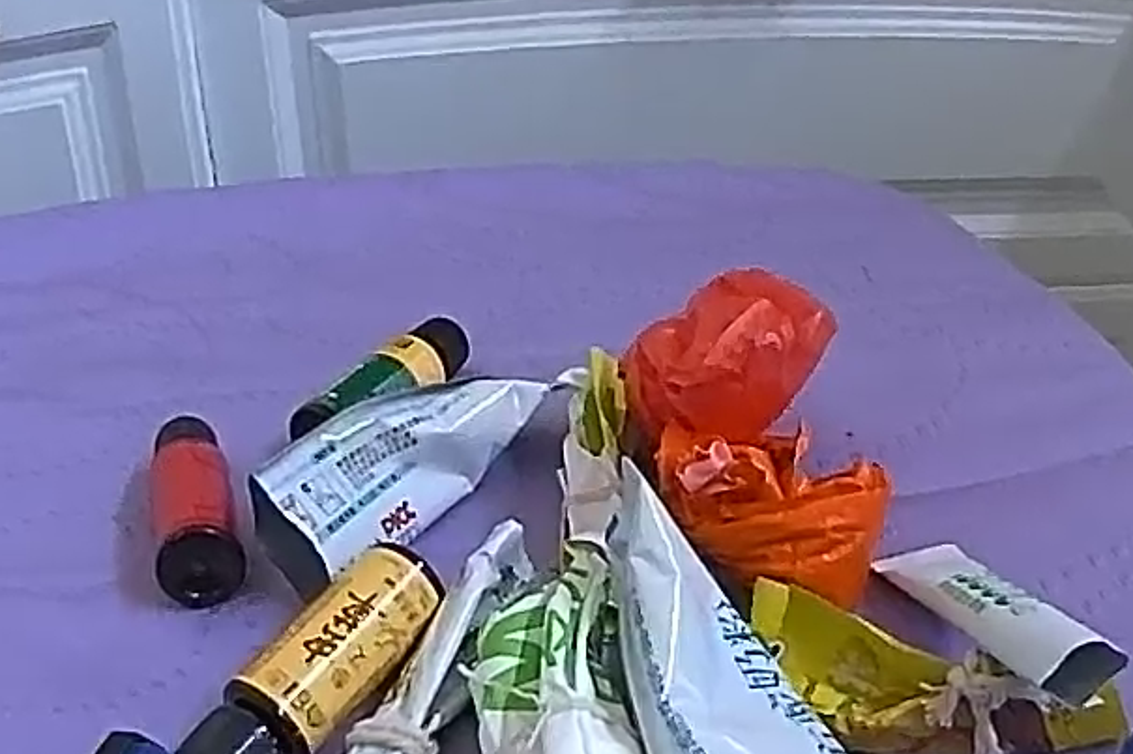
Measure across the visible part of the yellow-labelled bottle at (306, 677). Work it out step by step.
Physical size ≈ 2.4 cm
Edge pixels: (271, 641), (351, 723)
Size in the image = √((351 - 271)² + (723 - 641)²) = 115 px
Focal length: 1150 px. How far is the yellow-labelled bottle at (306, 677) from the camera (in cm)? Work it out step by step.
Depth = focal length × physical size / size in the image = 1150 × 2.4 / 115 = 24.0 cm
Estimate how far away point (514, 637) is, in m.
0.228
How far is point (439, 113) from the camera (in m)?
0.767
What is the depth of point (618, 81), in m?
0.773
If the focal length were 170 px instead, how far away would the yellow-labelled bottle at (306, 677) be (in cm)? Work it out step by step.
Depth = focal length × physical size / size in the image = 170 × 2.4 / 115 = 3.5 cm
